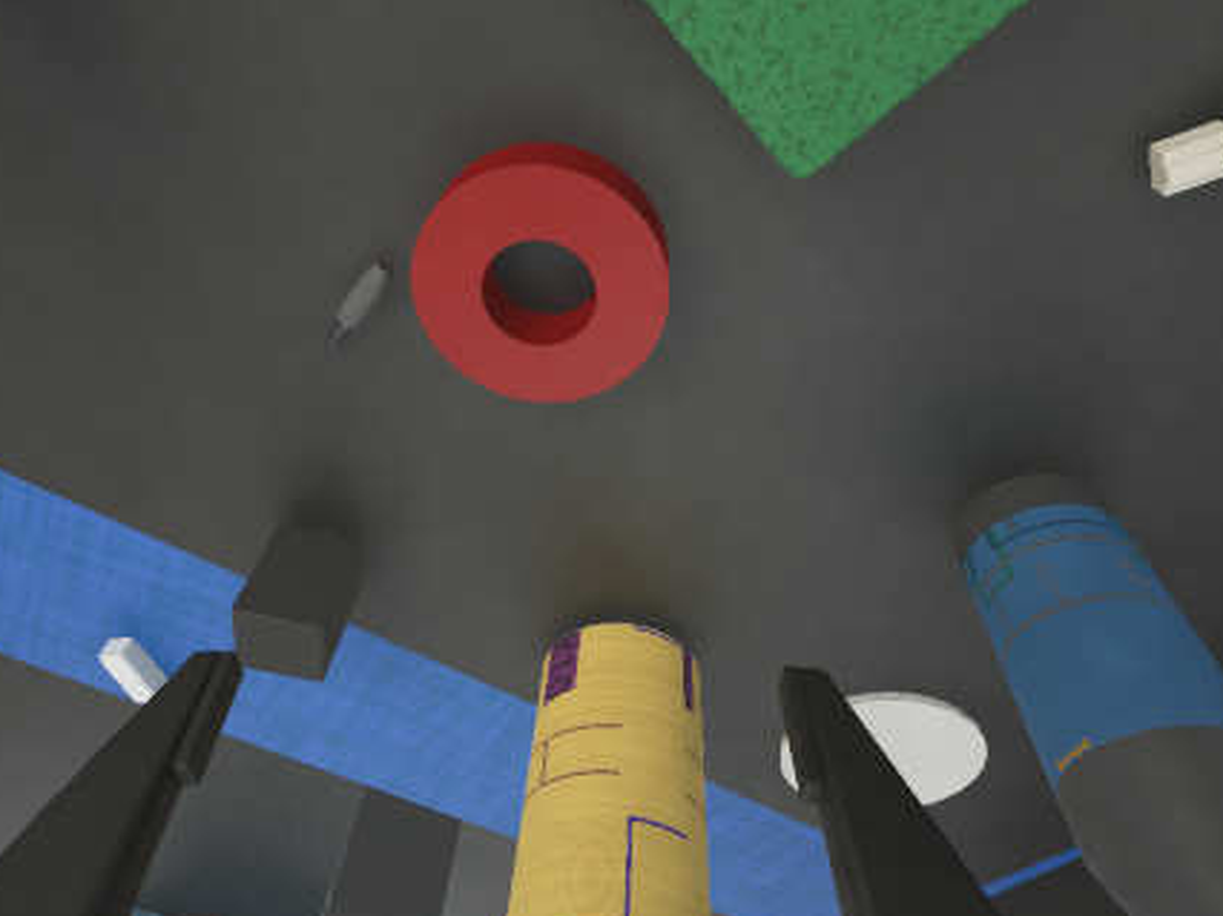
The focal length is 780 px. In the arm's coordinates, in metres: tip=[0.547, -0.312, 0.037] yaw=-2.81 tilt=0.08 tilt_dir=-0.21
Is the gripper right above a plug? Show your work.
Plug: at (360, 300)
Spot straight below the gripper: (572, 340)
Offset right in the image: about -0.064 m
Offset up in the image: about 0.003 m
Image right, in the arm's axes = (cos(yaw), sin(yaw)) = (cos(-2.81), sin(-2.81)) = (-0.946, -0.326)
Image up, in the arm's axes = (-sin(yaw), cos(yaw)) = (0.326, -0.946)
Move = offset right * image right + offset up * image up = -0.064 * (-0.946, -0.326) + 0.003 * (0.326, -0.946) = (0.062, 0.018) m
Goal = tip + move = (0.547, -0.312) + (0.062, 0.018) = (0.609, -0.294) m
Length of the move = sqrt(0.062^2 + 0.018^2) = 0.065 m
Lined up (within 0.02 m)? 0.065 >= 0.02, so no
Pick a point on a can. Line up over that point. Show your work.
Can: at (612, 839)
Spot straight below the gripper: (572, 340)
Offset right in the image: about 0.022 m
Offset up in the image: about -0.137 m
Image right, in the arm's axes = (cos(yaw), sin(yaw)) = (cos(-2.81), sin(-2.81)) = (-0.946, -0.326)
Image up, in the arm's axes = (-sin(yaw), cos(yaw)) = (0.326, -0.946)
Move = offset right * image right + offset up * image up = 0.022 * (-0.946, -0.326) + (-0.137) * (0.326, -0.946) = (-0.065, 0.122) m
Goal = tip + move = (0.547, -0.312) + (-0.065, 0.122) = (0.482, -0.190) m
Length of the move = sqrt((-0.065)^2 + 0.122^2) = 0.138 m
Lined up before the move (within 0.02 m)? 0.138 >= 0.02, so no
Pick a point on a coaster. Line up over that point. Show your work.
Coaster: at (917, 742)
Spot straight below the gripper: (572, 340)
Offset right in the image: about 0.155 m
Offset up in the image: about -0.199 m
Image right, in the arm's axes = (cos(yaw), sin(yaw)) = (cos(-2.81), sin(-2.81)) = (-0.946, -0.326)
Image up, in the arm's axes = (-sin(yaw), cos(yaw)) = (0.326, -0.946)
Move = offset right * image right + offset up * image up = 0.155 * (-0.946, -0.326) + (-0.199) * (0.326, -0.946) = (-0.212, 0.138) m
Goal = tip + move = (0.547, -0.312) + (-0.212, 0.138) = (0.335, -0.174) m
Length of the move = sqrt((-0.212)^2 + 0.138^2) = 0.253 m
Lined up before the move (within 0.02 m)? 0.253 >= 0.02, so no
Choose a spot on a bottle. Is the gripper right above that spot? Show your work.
Bottle: at (1181, 802)
Spot straight below the gripper: (572, 340)
Offset right in the image: about 0.145 m
Offset up in the image: about -0.054 m
Image right, in the arm's axes = (cos(yaw), sin(yaw)) = (cos(-2.81), sin(-2.81)) = (-0.946, -0.326)
Image up, in the arm's axes = (-sin(yaw), cos(yaw)) = (0.326, -0.946)
Move = offset right * image right + offset up * image up = 0.145 * (-0.946, -0.326) + (-0.054) * (0.326, -0.946) = (-0.155, 0.004) m
Goal = tip + move = (0.547, -0.312) + (-0.155, 0.004) = (0.392, -0.308) m
Length of the move = sqrt((-0.155)^2 + 0.004^2) = 0.155 m
Lined up (within 0.02 m)? 0.155 >= 0.02, so no
